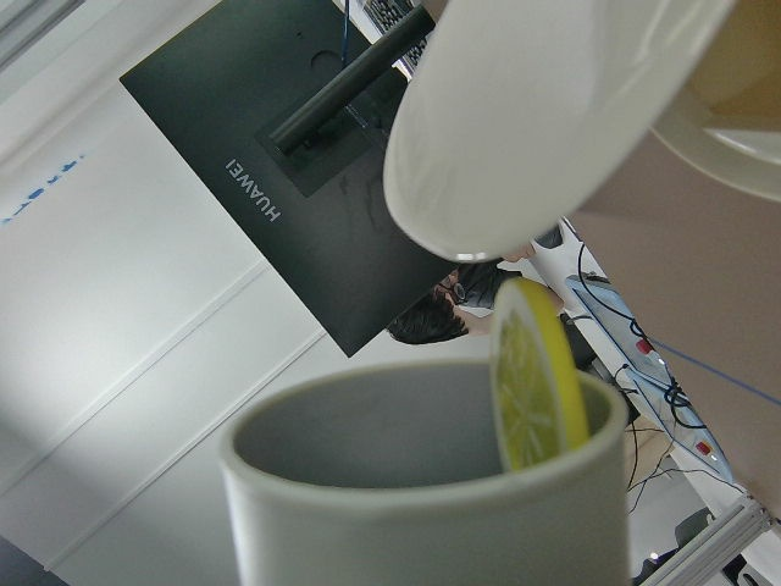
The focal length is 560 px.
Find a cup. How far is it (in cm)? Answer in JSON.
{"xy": [367, 481], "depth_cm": 15.1}
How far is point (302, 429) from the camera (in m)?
0.143
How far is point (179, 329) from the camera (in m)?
2.579
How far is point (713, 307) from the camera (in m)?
0.589
